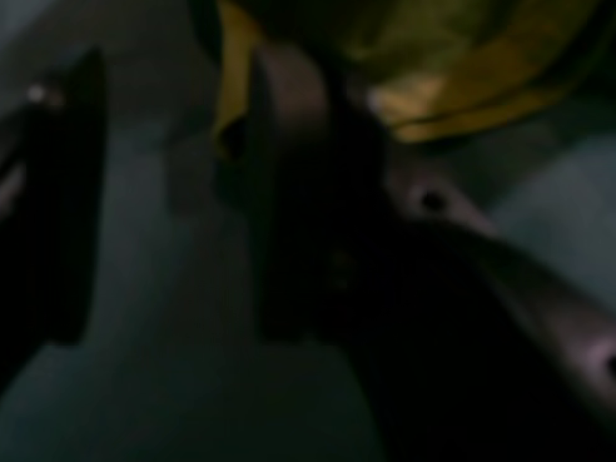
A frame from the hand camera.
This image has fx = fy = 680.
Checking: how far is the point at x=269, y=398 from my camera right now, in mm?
199 millimetres from the camera.
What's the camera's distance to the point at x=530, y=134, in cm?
Somewhere near 24.5 centimetres.
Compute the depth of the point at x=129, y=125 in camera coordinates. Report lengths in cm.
Estimated at 23.6 centimetres.
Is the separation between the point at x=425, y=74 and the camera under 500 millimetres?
yes
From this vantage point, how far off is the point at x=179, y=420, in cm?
The point at x=179, y=420 sits about 19.5 centimetres away.
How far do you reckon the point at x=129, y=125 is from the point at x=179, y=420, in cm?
~10.3 centimetres
